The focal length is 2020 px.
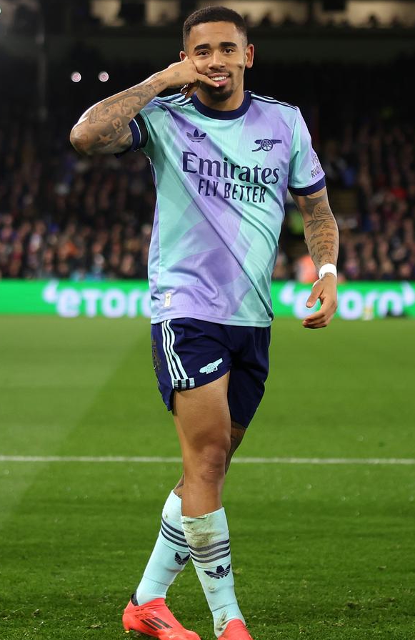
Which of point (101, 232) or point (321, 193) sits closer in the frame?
point (321, 193)

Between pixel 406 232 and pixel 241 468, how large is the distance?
3808 cm

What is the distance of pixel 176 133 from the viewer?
22.3ft

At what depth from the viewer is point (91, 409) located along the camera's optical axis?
59.6 ft

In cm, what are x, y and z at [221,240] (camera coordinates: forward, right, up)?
(676, 5, 27)

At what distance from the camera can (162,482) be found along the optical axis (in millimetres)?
12170

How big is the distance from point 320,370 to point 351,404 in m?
5.58

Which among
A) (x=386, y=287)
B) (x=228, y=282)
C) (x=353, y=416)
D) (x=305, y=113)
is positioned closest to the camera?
(x=228, y=282)

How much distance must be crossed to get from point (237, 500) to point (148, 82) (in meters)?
5.03

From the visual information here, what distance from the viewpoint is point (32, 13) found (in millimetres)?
63384

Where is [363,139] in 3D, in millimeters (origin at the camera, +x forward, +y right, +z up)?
(60695, 4675, 5405)

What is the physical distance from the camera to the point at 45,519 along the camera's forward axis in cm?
1026

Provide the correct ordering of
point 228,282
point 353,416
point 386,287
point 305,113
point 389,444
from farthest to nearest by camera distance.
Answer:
point 305,113, point 386,287, point 353,416, point 389,444, point 228,282

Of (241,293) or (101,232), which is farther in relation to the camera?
(101,232)

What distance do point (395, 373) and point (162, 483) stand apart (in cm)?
1225

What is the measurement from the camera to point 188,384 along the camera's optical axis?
6.58m

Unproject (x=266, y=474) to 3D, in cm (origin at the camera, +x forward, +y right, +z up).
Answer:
(1276, 37, -97)

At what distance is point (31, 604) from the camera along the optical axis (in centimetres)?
762

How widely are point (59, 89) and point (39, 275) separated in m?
17.0

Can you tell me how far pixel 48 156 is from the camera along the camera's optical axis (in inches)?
2255

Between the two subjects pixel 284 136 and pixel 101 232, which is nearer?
pixel 284 136

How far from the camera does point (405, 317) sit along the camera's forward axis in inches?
1755

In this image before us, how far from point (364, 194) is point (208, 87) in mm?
48847
